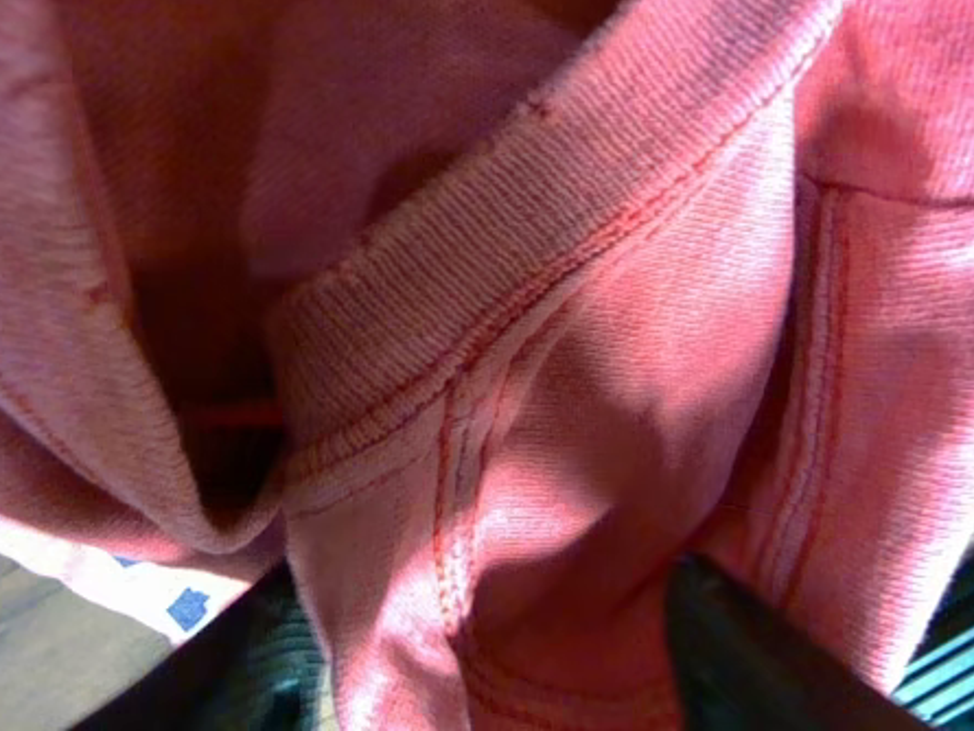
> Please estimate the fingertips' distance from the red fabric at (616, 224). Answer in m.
0.053
